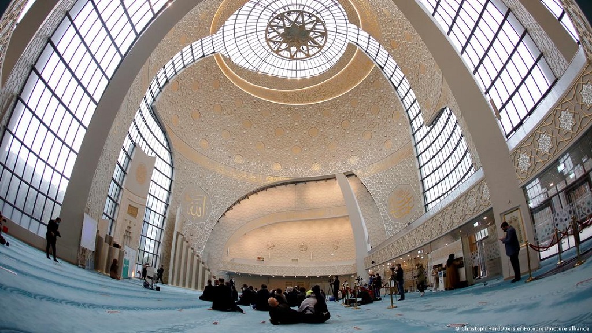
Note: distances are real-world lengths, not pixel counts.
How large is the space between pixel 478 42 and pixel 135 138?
84.5ft

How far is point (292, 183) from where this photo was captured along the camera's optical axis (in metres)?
43.3

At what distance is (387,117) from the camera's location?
3625 cm

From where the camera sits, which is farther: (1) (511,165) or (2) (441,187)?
(2) (441,187)

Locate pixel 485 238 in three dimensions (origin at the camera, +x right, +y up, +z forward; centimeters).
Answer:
(920, -350, 1703)

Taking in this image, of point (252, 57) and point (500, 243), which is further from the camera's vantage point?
point (252, 57)

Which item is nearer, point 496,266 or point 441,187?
point 496,266

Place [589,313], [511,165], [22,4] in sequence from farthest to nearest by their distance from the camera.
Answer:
[511,165], [22,4], [589,313]

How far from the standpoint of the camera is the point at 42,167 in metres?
18.1

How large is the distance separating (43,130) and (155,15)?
28.0 feet

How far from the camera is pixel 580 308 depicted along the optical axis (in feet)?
14.1

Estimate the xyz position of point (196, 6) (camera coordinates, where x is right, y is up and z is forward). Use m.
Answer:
(-6.20, 10.02, 22.00)

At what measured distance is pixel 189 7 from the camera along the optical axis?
19859mm

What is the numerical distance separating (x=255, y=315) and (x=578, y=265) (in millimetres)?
7940

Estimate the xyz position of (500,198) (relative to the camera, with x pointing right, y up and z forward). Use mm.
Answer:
(8998, -1400, 15484)

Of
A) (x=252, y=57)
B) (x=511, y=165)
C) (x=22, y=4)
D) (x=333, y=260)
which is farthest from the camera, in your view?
(x=333, y=260)

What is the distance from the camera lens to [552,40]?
12.2 m

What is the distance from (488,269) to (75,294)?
16.3 metres

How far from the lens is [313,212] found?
43.5 metres

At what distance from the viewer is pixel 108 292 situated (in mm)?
10695

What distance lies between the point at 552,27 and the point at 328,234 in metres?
35.2

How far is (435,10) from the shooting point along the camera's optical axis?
19125 mm

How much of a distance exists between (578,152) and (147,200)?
3093 centimetres
